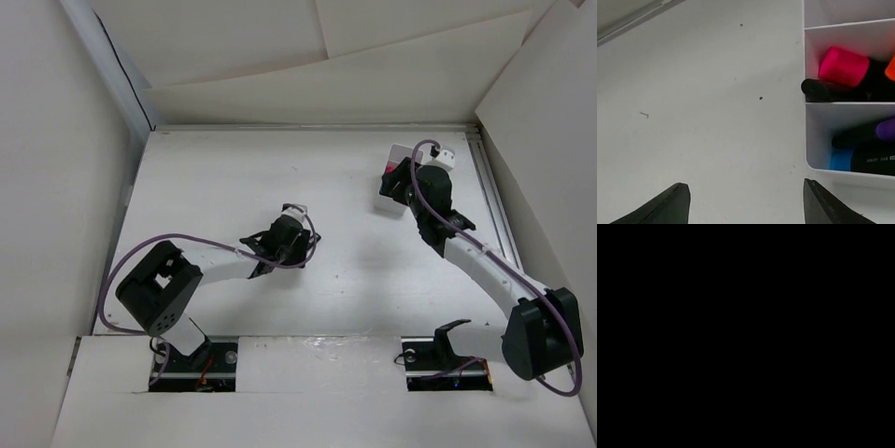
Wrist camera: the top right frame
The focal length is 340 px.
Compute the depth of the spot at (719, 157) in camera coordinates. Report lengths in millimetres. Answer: 396mm
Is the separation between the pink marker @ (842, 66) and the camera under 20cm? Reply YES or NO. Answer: NO
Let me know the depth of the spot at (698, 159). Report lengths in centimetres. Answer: 41.1cm
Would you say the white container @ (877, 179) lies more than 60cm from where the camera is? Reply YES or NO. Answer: NO
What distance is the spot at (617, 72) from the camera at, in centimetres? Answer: 55.2cm
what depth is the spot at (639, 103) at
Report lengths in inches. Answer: 19.6in
